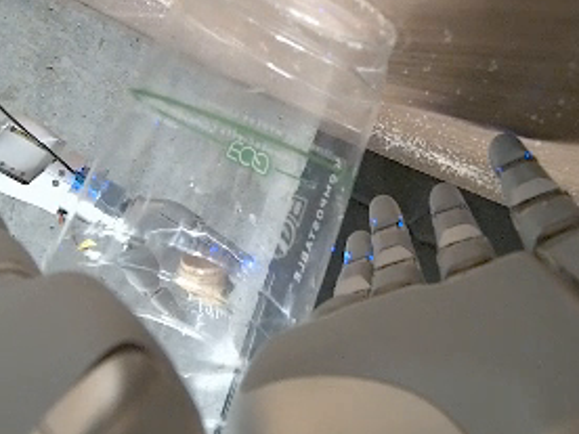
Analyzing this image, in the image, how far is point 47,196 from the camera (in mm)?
581

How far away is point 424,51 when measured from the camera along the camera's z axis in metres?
0.14

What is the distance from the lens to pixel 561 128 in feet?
0.49

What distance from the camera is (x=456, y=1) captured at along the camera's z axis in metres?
0.09

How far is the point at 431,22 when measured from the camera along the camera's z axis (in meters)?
0.11

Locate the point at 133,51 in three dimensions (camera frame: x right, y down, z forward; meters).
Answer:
(-0.319, -0.317, 0.953)

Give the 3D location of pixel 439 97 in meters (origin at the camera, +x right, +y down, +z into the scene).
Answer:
(0.063, -0.046, 0.187)

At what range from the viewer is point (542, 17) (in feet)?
0.27

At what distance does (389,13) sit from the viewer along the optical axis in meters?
0.12

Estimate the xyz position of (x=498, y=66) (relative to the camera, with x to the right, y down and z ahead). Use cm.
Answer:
(5.6, -3.7, 12.0)

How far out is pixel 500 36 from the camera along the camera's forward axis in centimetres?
10.0

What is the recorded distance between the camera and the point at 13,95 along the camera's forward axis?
0.87 m
